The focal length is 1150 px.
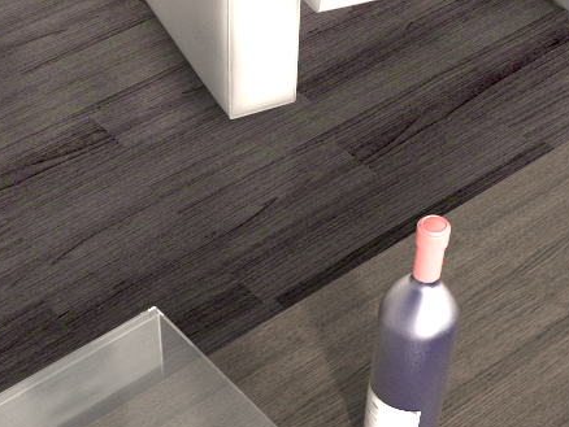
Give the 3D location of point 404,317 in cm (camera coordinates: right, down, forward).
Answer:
(13, 11, 123)

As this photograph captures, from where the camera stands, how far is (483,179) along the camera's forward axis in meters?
2.18

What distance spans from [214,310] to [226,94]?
0.49 m

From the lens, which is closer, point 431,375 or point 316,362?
point 431,375

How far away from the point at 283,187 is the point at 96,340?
0.81m

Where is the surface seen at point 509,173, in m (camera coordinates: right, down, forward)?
(0.41, -0.07, 2.19)

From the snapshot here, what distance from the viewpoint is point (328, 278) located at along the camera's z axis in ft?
6.50

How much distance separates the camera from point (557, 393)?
150 centimetres

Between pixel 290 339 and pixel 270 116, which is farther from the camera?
pixel 270 116

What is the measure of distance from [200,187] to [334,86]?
41cm

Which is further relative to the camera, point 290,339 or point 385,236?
point 385,236

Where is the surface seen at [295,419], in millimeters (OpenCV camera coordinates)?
(14, 260, 1451)

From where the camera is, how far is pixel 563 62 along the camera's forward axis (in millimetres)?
2451

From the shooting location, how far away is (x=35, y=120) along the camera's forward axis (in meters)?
2.28

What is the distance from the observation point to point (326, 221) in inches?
82.1

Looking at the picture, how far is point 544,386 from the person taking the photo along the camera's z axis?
4.94 feet

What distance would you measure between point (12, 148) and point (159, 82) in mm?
348

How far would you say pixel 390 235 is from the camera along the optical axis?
206 cm

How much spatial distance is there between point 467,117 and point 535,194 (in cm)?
56

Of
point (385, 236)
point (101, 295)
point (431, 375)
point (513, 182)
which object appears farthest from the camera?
point (385, 236)

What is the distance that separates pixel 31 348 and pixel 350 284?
1.84 feet

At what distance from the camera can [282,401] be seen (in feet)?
4.82

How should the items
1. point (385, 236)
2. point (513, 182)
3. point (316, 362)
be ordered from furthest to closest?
1. point (385, 236)
2. point (513, 182)
3. point (316, 362)
